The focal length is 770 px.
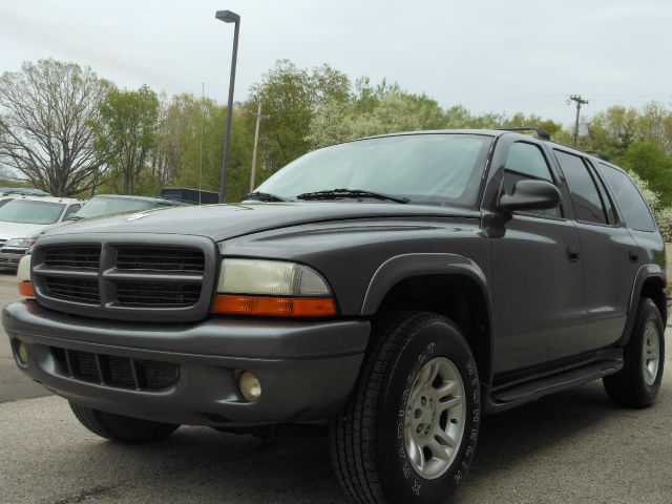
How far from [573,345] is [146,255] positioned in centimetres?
262

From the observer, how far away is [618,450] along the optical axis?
14.0 ft

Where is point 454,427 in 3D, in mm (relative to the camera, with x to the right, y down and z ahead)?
(498, 741, 3240)

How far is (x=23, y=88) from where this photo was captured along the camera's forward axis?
48781 millimetres

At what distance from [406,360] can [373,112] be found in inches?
2010

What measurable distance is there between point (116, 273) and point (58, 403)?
2.46 meters

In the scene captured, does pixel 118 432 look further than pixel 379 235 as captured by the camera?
Yes

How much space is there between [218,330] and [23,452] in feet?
6.00

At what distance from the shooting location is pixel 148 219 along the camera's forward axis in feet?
10.2

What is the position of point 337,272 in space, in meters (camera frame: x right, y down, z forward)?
(0.01, 0.07, 2.75)

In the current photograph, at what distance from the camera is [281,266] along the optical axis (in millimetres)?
2693

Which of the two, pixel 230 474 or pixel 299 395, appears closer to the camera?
pixel 299 395

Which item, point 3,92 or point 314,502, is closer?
point 314,502

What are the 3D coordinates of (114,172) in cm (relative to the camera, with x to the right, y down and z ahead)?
(-1568, -562, 5456)

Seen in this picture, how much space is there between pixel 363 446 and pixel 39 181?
53.4 m

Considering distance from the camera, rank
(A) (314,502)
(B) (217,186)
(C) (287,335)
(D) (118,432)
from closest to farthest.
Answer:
(C) (287,335) → (A) (314,502) → (D) (118,432) → (B) (217,186)

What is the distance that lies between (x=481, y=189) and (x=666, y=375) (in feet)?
13.4

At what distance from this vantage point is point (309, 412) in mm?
2689

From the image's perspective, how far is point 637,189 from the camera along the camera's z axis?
6102 mm

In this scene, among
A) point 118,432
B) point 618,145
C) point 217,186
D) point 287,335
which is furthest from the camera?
point 618,145

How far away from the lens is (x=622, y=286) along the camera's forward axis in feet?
16.4

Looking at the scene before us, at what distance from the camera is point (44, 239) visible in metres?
3.30

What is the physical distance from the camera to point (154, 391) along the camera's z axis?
2.79 metres
